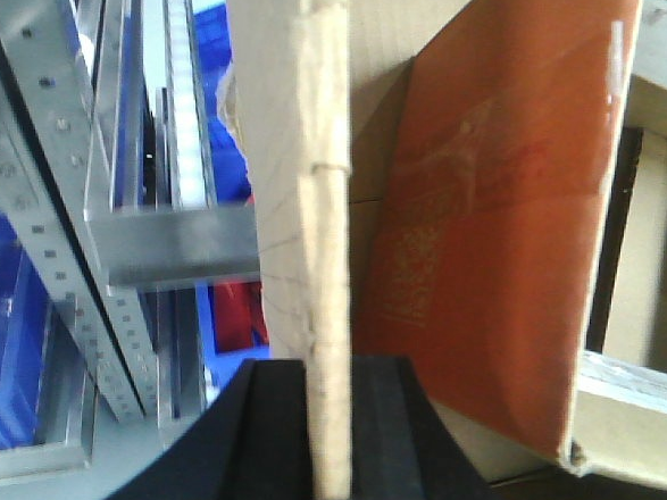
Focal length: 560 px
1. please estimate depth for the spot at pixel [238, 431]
8.5 centimetres.
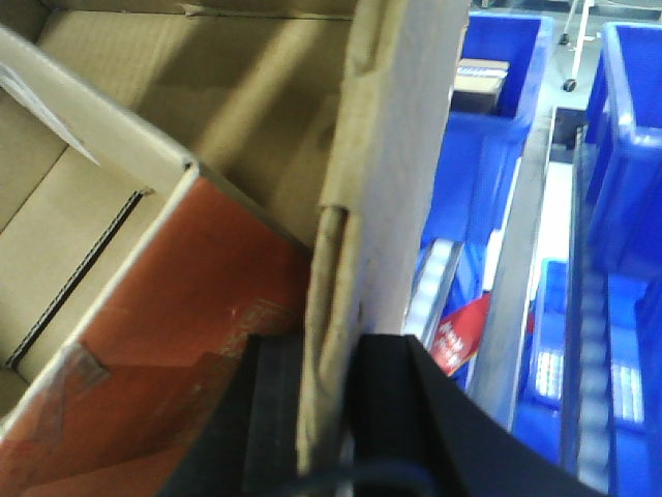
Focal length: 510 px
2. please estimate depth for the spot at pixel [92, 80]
36.4 centimetres.
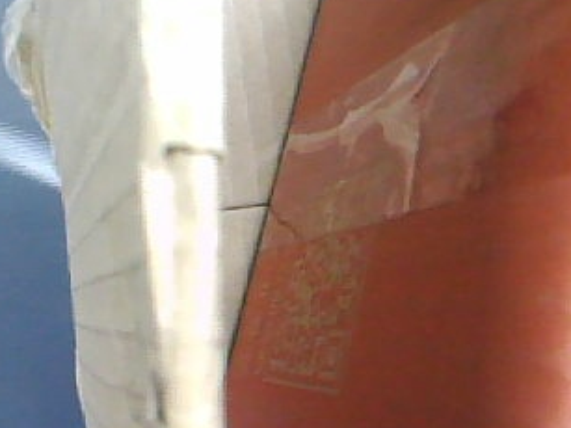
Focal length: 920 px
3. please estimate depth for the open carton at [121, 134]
9.4 centimetres.
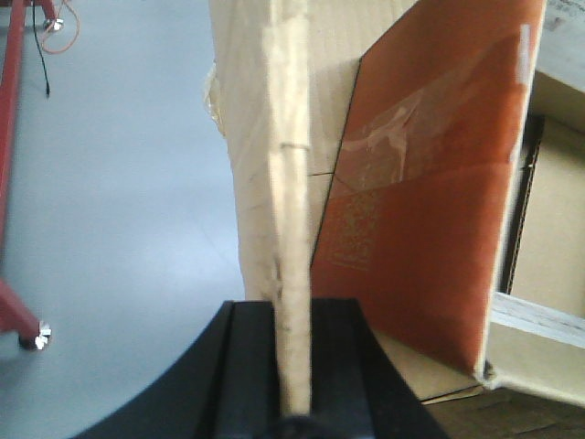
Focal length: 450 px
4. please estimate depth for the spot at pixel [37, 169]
107.6 centimetres.
